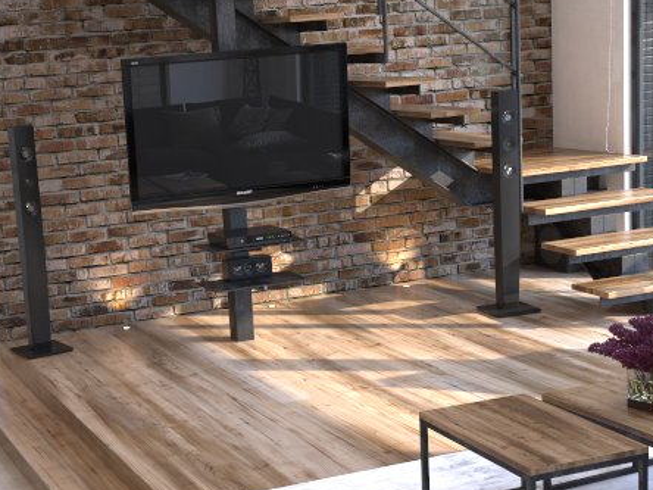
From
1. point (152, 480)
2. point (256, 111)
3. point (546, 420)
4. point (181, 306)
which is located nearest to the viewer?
point (546, 420)

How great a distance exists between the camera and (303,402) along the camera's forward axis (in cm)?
572

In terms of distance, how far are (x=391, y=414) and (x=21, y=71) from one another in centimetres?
293

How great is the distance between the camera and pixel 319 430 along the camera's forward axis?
5317mm

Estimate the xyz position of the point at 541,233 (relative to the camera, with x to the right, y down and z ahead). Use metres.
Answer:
(1.35, -0.07, 8.41)

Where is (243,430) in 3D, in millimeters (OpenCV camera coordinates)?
(-343, 766, 5357)

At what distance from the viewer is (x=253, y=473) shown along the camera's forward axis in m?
4.84

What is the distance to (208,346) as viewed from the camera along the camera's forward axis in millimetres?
6799

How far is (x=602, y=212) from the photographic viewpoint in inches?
293

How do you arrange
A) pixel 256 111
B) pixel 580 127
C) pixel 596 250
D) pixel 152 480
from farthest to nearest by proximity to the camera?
pixel 580 127 → pixel 596 250 → pixel 256 111 → pixel 152 480

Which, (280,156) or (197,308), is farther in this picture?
(197,308)

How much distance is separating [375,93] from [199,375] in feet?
6.68

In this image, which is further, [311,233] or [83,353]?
[311,233]

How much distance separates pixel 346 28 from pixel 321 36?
0.17 m

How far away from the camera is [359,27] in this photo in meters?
7.83

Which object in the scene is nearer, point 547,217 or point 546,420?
point 546,420

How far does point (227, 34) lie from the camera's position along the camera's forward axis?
6.62 m

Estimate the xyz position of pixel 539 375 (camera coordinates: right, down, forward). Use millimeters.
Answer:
(952, 593, 5982)

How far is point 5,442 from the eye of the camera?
5784 millimetres

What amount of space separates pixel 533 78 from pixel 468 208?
2.99 feet

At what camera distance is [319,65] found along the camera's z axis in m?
6.69

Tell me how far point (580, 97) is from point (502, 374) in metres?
2.77

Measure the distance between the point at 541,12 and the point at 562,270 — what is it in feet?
5.30
